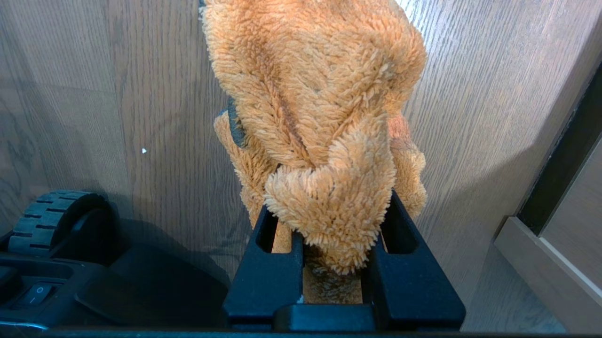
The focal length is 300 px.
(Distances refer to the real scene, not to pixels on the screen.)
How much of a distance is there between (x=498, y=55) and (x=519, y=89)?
6.2 centimetres

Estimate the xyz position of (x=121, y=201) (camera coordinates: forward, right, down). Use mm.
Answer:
(490, -293, 55)

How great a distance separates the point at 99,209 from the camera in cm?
46.0

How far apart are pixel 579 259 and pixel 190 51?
0.565 m

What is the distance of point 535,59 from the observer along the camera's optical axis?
40.0cm

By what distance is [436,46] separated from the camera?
391 millimetres

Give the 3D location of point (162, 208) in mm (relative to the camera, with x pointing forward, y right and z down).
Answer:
(493, -226, 66)

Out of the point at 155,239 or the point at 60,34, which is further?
the point at 155,239

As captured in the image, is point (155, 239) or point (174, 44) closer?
point (174, 44)

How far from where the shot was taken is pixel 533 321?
2.054 feet

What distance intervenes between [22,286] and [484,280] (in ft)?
2.291

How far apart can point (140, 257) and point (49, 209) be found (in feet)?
0.429

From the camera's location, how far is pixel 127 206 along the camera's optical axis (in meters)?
0.493

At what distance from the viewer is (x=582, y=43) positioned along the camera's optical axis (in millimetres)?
394

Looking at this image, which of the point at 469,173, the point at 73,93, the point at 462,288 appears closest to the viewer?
the point at 73,93

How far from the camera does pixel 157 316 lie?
34.7 cm

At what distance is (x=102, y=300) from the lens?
0.995 ft

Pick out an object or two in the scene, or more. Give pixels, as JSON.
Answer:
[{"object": "fuzzy orange cloth", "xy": [320, 107]}]
